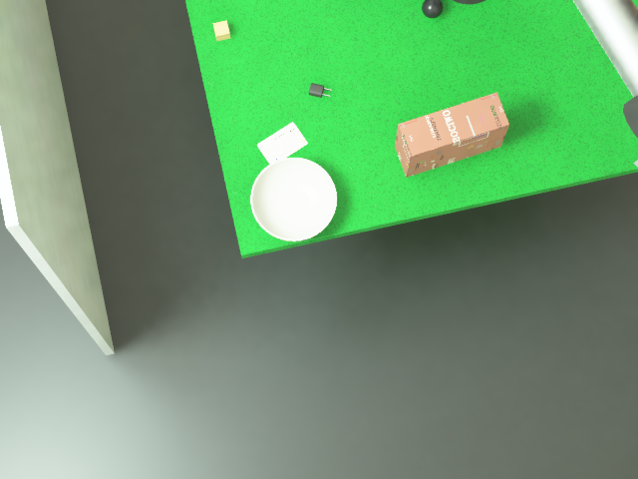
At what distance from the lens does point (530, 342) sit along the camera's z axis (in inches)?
142.99

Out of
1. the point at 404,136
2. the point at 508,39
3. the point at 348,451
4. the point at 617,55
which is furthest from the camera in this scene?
the point at 348,451

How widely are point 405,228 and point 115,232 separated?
68.7cm

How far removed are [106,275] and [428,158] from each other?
102.1 cm

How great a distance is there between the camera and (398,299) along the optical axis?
3656 mm

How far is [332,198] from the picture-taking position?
3.011 m

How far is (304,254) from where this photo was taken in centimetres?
368.1

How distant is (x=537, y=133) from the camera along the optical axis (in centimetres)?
308.1

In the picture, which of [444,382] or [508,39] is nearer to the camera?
[508,39]

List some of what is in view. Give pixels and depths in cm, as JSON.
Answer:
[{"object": "block", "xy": [221, 30], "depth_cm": 310.2}, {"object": "bowl", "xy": [293, 199], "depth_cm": 304.4}]

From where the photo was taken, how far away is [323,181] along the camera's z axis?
3.026m

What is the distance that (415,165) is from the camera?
2.991 meters

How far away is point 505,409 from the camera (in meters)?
3.595

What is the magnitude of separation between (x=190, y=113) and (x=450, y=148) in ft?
3.247

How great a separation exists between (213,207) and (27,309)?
0.498 meters

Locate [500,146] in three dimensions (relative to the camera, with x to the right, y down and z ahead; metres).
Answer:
(0.358, -0.183, 3.069)

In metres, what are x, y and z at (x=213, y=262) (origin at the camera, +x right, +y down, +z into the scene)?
(-0.248, 0.055, 3.676)

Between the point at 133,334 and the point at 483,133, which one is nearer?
the point at 483,133
